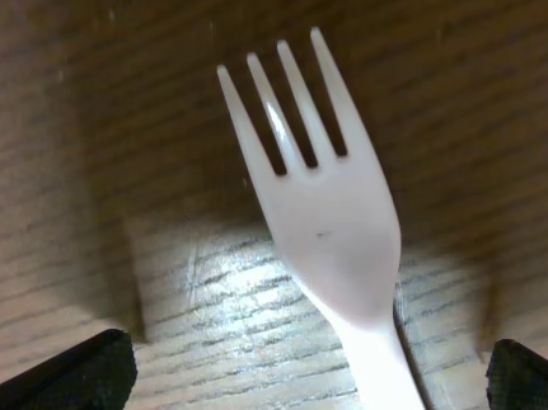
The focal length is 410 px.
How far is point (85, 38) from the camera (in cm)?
7.6
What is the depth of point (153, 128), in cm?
8.3
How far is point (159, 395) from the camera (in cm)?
11.0
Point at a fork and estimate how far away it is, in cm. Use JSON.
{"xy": [327, 203], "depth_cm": 8.7}
